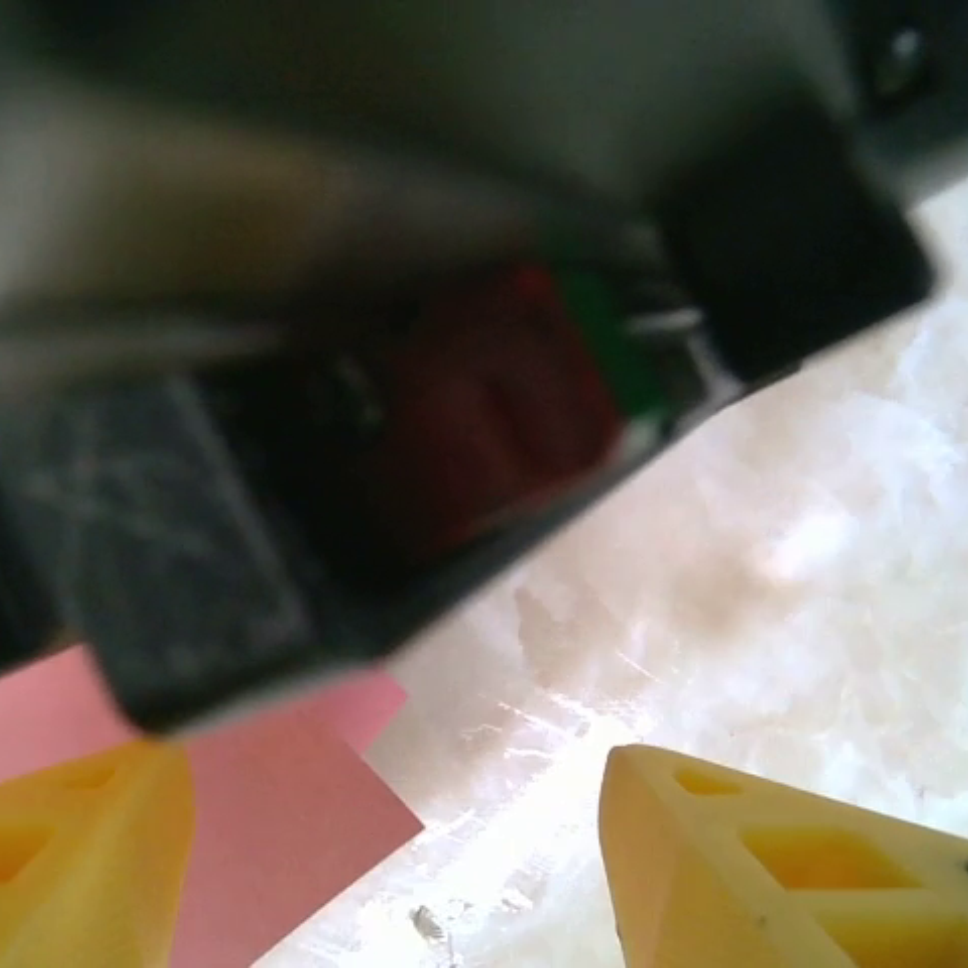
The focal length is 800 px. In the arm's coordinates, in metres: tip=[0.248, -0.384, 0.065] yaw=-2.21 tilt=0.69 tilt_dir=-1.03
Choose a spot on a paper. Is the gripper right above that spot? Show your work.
Paper: at (277, 807)
Where the gripper would land: (312, 728)
Error right in the image ≈ -0.006 m
Error up in the image ≈ -0.013 m
Image right, in the arm's axes = (cos(yaw), sin(yaw)) = (cos(-2.21), sin(-2.21)) = (-0.597, -0.803)
Image up, in the arm's axes = (-sin(yaw), cos(yaw)) = (0.803, -0.597)
Move = error right * image right + error up * image up = -0.006 * (-0.597, -0.803) + (-0.013) * (0.803, -0.597) = (-0.007, 0.013) m
Target = tip + move = (0.248, -0.384) + (-0.007, 0.013) = (0.241, -0.371) m
Length of the move = sqrt((-0.007)^2 + 0.013^2) = 0.015 m
Lined up (within 0.02 m)? 0.015 < 0.02, so yes
